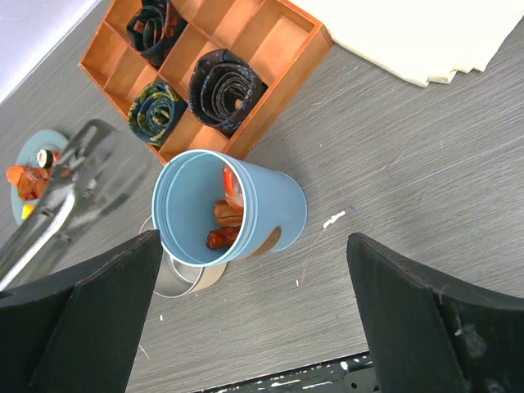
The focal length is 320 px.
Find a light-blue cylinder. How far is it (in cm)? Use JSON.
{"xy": [190, 184], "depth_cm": 33.4}
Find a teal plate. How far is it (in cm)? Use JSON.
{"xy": [50, 139], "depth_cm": 62.1}
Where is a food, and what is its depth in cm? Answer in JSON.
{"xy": [219, 237], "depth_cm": 34.3}
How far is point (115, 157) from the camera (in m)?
0.56
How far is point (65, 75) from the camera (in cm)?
64.1
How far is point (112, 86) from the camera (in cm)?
52.1
